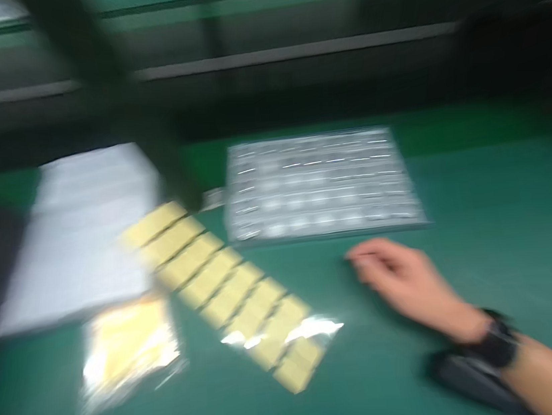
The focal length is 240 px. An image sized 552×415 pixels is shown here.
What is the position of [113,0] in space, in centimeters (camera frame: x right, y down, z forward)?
(-68.3, -86.9, 101.0)

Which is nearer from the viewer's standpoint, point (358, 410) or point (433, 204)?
point (358, 410)

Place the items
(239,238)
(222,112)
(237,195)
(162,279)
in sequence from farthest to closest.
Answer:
1. (222,112)
2. (237,195)
3. (239,238)
4. (162,279)

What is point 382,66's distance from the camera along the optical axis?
96.6 cm

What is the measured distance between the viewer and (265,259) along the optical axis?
1.250 feet

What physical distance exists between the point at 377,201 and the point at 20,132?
5.674 feet

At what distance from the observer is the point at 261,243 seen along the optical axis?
0.39 meters

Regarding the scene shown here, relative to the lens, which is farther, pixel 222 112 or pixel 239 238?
pixel 222 112

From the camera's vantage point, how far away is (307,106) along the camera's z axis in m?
1.18

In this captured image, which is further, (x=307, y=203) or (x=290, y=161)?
(x=290, y=161)

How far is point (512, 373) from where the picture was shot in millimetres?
250

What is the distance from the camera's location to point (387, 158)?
450 mm

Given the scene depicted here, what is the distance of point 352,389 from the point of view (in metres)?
0.37

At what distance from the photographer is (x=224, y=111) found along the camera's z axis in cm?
125.9

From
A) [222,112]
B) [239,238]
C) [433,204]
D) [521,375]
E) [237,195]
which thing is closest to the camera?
[521,375]

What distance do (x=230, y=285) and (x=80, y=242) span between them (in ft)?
0.89

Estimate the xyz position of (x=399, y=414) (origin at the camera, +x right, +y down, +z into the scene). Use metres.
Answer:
(0.169, 0.283, 0.329)

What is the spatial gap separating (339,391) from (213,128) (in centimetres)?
125.3

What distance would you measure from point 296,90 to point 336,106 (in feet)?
0.68

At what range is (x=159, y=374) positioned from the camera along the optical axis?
306 millimetres

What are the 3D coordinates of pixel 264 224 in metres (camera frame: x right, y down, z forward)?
(-0.020, 0.028, 0.395)

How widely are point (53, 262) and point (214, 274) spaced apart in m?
0.26

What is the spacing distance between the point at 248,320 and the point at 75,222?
0.35m
